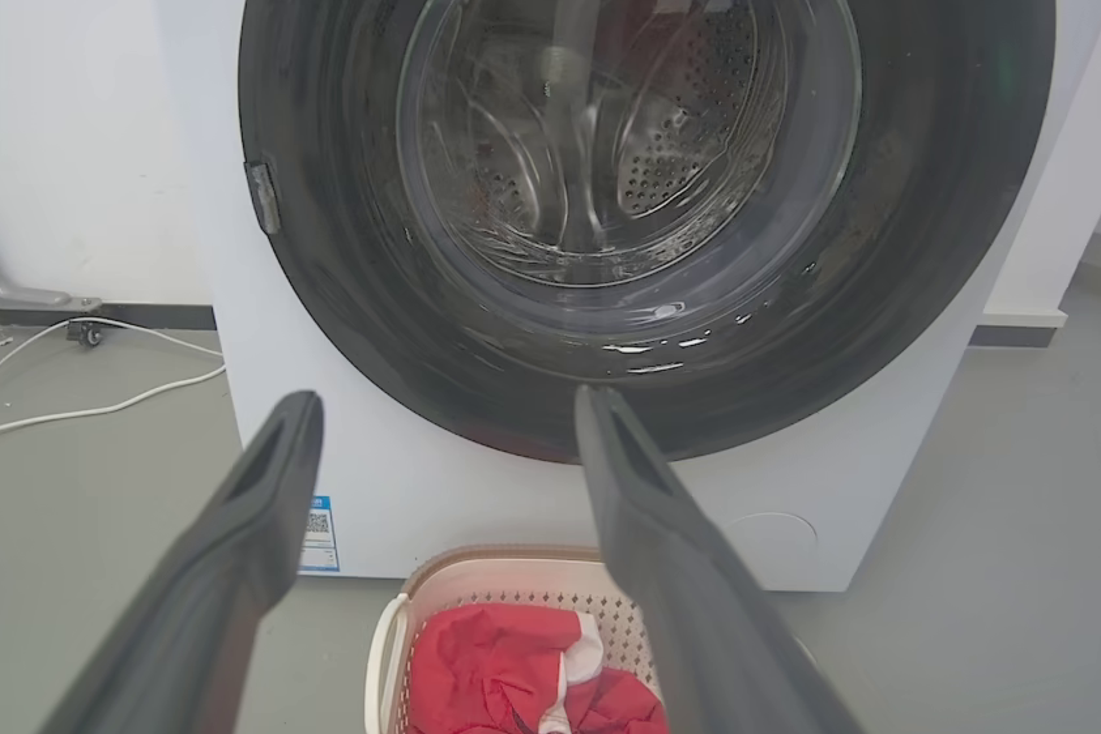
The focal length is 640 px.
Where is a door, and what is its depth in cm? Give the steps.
Pixel: (927, 173)
Edges: (250, 186), (1019, 186)
Size in the image = 1019 - 250 = 769 px
True size: about 48.3 cm
Depth = focal length * true size / size in the image = 640 * 48.3 / 769 = 40.2 cm
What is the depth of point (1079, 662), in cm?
61.7
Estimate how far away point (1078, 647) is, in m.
0.632
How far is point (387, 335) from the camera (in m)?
0.471
